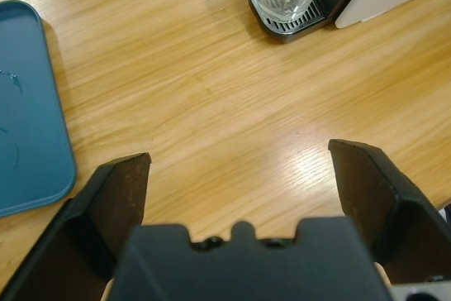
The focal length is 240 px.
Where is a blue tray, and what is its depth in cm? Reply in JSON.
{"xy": [21, 164], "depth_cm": 26.6}
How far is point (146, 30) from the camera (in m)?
0.295
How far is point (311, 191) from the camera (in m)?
0.308
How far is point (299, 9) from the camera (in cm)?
27.5
